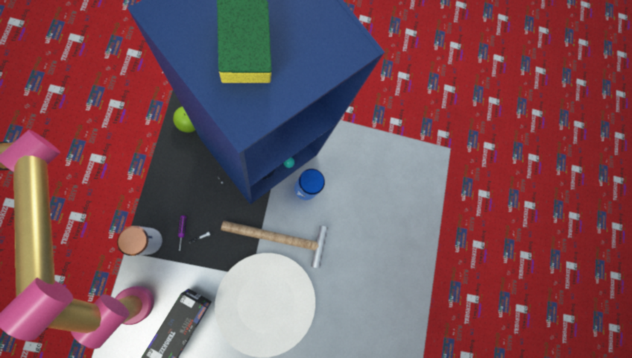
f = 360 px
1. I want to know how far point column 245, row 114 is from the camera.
425 mm
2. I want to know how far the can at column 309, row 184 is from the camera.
874 mm
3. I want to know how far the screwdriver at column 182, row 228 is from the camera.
910 mm
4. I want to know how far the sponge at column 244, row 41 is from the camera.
406 mm
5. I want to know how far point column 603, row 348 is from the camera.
1955 mm
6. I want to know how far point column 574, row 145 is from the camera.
2159 mm
